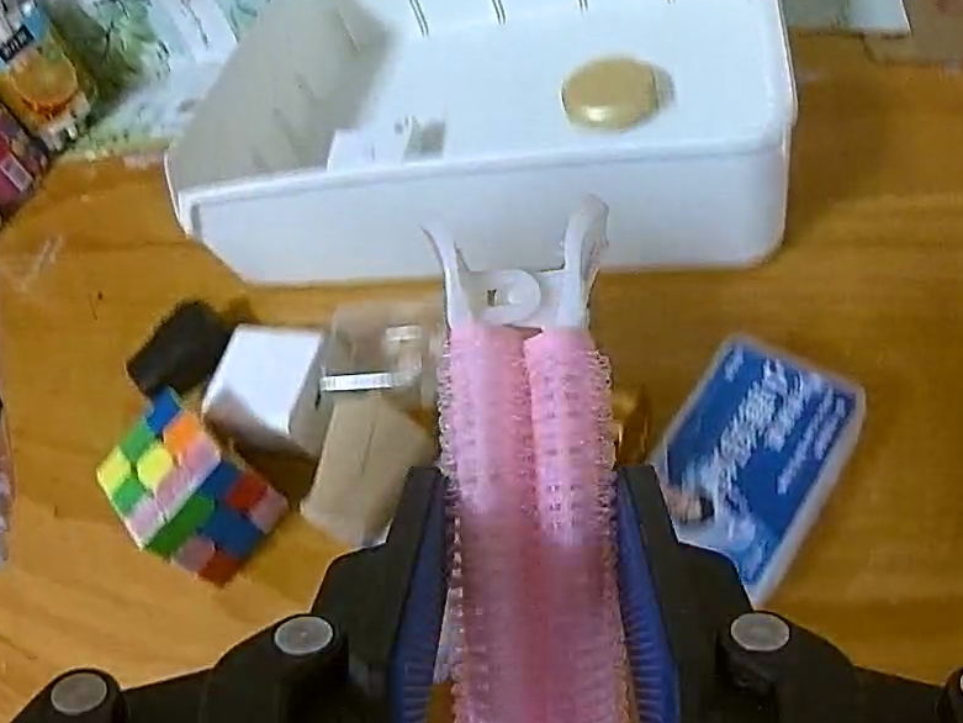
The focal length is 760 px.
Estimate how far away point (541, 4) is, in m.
0.49
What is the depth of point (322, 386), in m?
0.33
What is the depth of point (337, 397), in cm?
32.8
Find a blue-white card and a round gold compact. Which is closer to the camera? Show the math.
Blue-white card: pixel (751, 458), depth ≈ 24.6 cm
Round gold compact: pixel (614, 90), depth ≈ 40.7 cm
Compare the depths: 24.6 < 40.7
Closer to the camera: blue-white card
